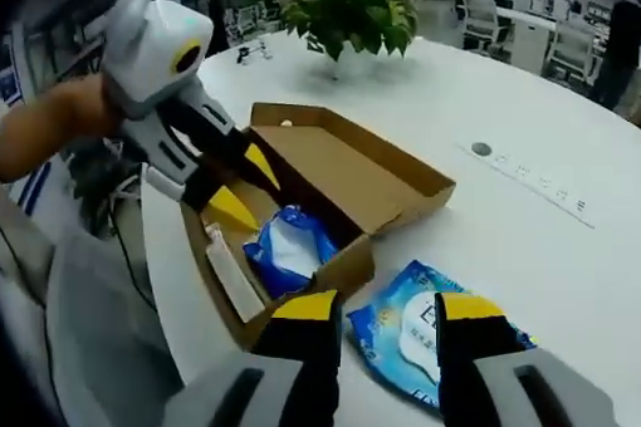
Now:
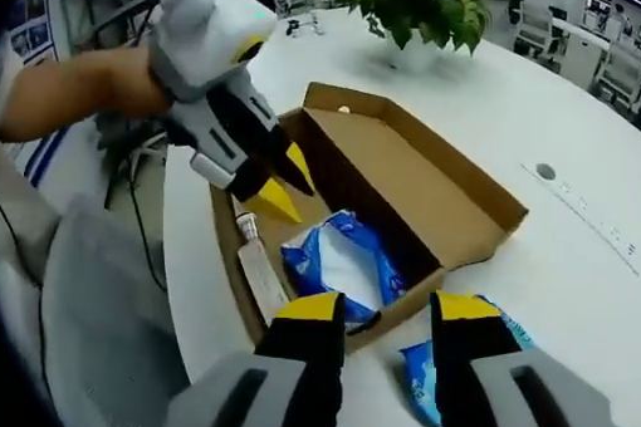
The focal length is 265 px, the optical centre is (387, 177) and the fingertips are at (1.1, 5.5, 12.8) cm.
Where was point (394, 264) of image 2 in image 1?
[333, 242]
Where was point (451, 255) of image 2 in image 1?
[375, 224]
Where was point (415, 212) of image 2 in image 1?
[344, 196]
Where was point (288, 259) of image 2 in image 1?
[248, 253]
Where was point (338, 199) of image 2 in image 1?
[285, 197]
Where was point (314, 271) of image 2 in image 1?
[267, 257]
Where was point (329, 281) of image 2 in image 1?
[281, 264]
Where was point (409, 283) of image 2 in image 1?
[339, 251]
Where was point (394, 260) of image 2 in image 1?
[333, 239]
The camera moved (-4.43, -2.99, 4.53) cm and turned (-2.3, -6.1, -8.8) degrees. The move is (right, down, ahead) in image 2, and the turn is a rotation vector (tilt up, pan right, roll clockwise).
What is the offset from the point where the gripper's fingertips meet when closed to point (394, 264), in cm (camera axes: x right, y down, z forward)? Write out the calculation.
Match in image 1: (333, 242)
Lens distortion: small
Corrected for the turn = (333, 242) rotated by (2.3, 6.1, 8.8) degrees = (354, 223)
Shift in y = 223 - 264 = -41 px
Pixels from centre = 223 - 177 = 46 px
Depth = (focal length × move down - pixels from centre × move ahead) / shift = (265 × (-2.99) - 46 × 4.53) / (-41) = (-792.35 - 208.38) / (-41) = -1000.73 / (-41) = 24.4 cm
Right of the camera ≈ 0.7 cm
Down from the camera ≈ 8.3 cm
Offset = (right, down, depth) - fingertips = (0.7, 8.3, 24.4) - (1.1, 5.5, 12.8) = (-0.4, 2.8, 11.6) cm
Between the fingers? no
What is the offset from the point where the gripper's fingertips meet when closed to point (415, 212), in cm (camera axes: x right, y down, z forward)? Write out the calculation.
Match in image 1: (344, 196)
Lens distortion: small
Corrected for the turn = (344, 196) rotated by (2.3, 6.1, 8.8) degrees = (371, 181)
Shift in x = 371 - 415 = -44 px
Pixels from centre = 371 - 387 = -16 px
Depth = (focal length × move right - pixels from centre × move ahead) / shift = (265 × (-4.43) - (-16) × 4.53) / (-44) = (-1173.95 - (-72.48)) / (-44) = -1101.47 / (-44) = 25.0 cm
Right of the camera = (x - centre x) × depth / focal length = (415 - 387) × 25.0 / 265 = 2.6 cm
Down from the camera = (y - centre y) × depth / focal length = (212 - 177) × 25.0 / 265 = 3.3 cm
Offset = (right, down, depth) - fingertips = (2.6, 3.3, 25.0) - (1.1, 5.5, 12.8) = (1.5, -2.2, 12.2) cm
Between the fingers? no
